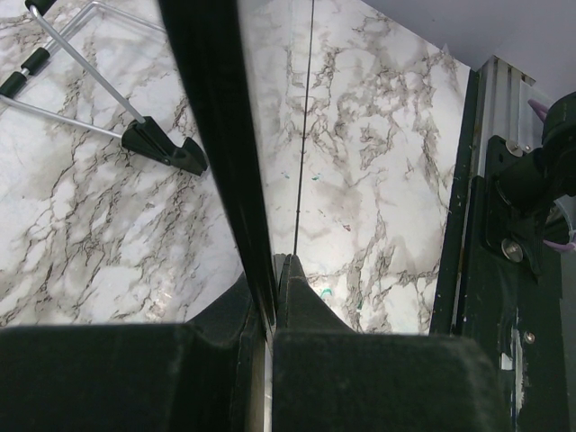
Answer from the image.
Q: Which lies at the greater depth: pixel <67, 107> or pixel <49, 314>?
A: Pixel <67, 107>
Q: Estimate how far from the lens pixel <510, 410> is. Measure in millimetres. A rough figure will do.
A: Approximately 317 millimeters
Q: Which is at less depth: pixel <186, 183> or pixel <549, 160>?
A: Pixel <186, 183>
Q: Depth estimate for pixel <355, 265>, please. Measure in millimetres. A rough figure will do.
A: Approximately 335 millimeters
Q: In this image, is pixel <553, 417> over 100 millimeters away from the camera?
A: Yes
